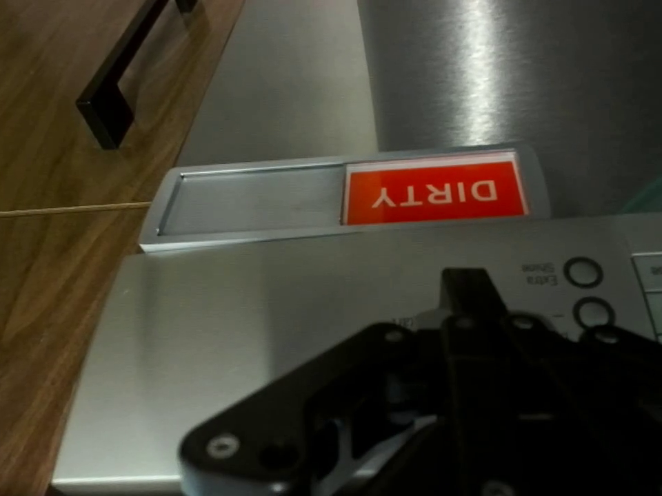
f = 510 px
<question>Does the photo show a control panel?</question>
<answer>yep</answer>
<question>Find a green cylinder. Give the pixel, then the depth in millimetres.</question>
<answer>I don't see the green cylinder anywhere in the frame.</answer>
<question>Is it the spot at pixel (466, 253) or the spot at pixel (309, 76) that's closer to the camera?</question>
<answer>I'd say the spot at pixel (466, 253).</answer>
